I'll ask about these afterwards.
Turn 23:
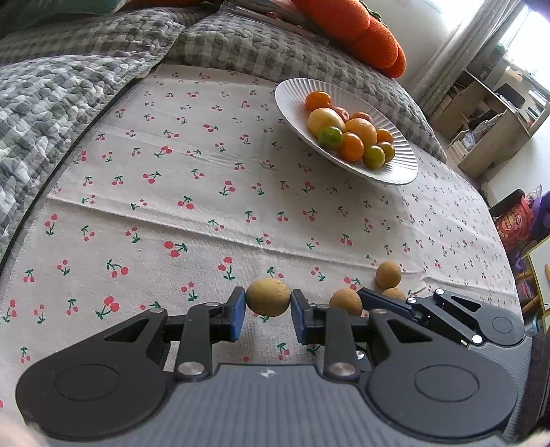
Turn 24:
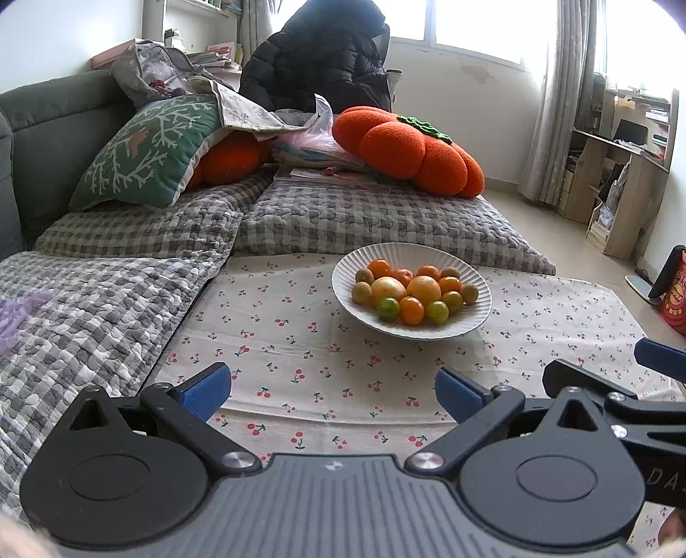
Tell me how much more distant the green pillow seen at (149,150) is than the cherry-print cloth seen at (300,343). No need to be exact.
0.10 m

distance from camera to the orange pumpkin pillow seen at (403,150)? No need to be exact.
0.55 m

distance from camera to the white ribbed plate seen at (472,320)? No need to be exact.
0.35 m

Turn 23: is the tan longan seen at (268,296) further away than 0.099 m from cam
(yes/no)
yes

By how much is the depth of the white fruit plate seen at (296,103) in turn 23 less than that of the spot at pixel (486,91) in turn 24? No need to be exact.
1.53 m

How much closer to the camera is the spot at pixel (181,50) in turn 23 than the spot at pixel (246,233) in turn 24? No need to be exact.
0.21 m

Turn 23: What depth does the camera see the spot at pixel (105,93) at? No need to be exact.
0.20 m

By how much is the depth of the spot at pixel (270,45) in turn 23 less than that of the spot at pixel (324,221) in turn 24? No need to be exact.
0.19 m

